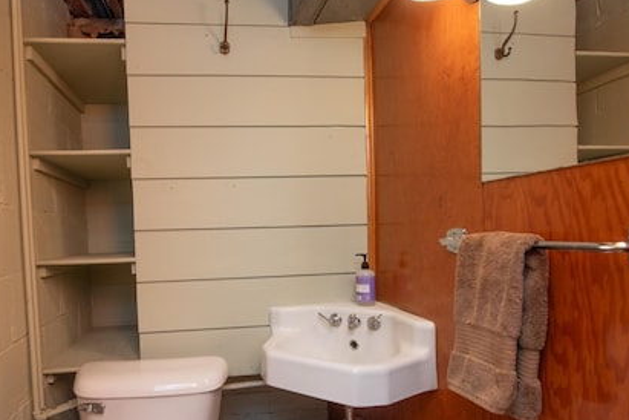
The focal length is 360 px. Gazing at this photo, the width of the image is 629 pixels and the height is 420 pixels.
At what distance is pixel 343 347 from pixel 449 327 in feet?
1.42

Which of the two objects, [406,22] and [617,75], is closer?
[617,75]

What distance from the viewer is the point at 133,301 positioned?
1736 mm

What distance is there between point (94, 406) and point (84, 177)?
1.10m

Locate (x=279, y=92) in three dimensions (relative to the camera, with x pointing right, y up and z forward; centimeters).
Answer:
(-16, 45, 150)

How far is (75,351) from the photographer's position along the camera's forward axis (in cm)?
130

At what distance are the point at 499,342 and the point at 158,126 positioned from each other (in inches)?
49.9

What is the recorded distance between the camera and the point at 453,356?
94 centimetres

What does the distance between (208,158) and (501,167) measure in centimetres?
96

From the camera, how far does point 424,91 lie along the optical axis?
1249mm

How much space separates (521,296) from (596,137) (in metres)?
0.32

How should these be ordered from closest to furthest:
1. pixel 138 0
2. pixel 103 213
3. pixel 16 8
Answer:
pixel 16 8 < pixel 138 0 < pixel 103 213

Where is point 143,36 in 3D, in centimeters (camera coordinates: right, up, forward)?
(-66, 65, 135)

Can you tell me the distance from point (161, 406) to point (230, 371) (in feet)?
1.17

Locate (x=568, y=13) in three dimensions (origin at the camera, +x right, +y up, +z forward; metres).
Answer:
(0.48, 0.38, 0.87)

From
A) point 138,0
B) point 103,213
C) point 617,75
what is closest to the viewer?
point 617,75

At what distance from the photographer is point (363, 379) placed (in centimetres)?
100

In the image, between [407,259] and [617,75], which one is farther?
[407,259]

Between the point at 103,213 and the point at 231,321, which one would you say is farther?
the point at 103,213

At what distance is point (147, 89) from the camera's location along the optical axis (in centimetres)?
134

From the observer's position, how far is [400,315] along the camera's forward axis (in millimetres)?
1284

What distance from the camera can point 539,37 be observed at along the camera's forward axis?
2.99ft

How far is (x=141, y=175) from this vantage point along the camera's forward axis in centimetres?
131
